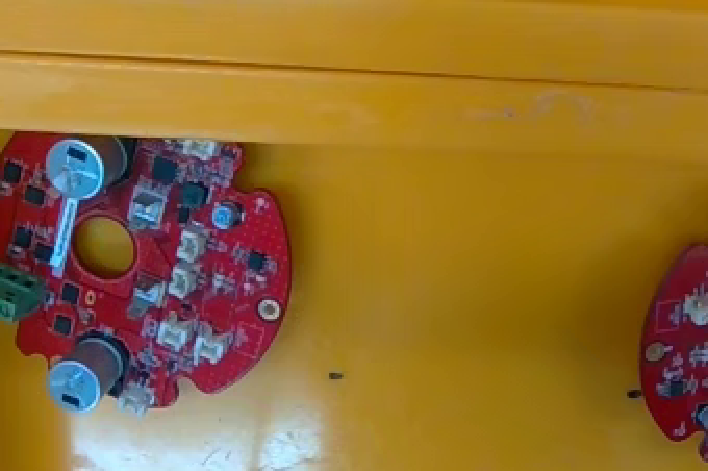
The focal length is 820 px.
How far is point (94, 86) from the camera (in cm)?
15.8
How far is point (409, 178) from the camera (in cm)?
23.3
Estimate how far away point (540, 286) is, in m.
0.24
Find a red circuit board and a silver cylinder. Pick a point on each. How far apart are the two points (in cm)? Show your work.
Red circuit board: at (679, 369), depth ≈ 23.9 cm
Silver cylinder: at (82, 378), depth ≈ 22.2 cm
Gap across the image ≈ 16.9 cm
Depth gap = 23.9 - 22.2 = 1.7 cm
Distance = √(gap across the image² + depth gap²) = √(16.9² + 1.7²) = 17.0 cm
